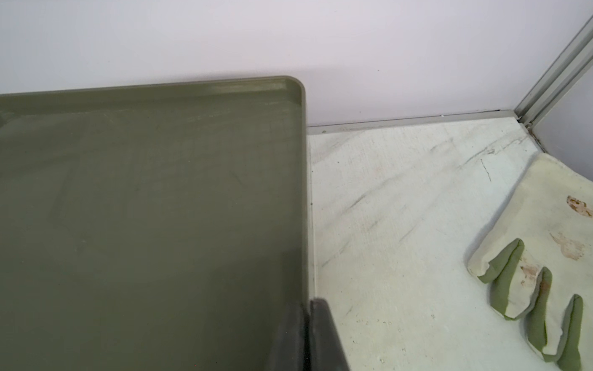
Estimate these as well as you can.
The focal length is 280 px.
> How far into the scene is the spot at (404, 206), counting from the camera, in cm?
Close to 38.6 cm.
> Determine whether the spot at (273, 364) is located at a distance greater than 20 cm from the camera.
No
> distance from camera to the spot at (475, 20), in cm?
Somewhere near 34.7 cm.
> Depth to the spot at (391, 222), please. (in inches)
Looks like 14.8 in.
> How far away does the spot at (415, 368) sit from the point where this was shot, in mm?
302 mm.
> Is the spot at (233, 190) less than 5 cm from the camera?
No
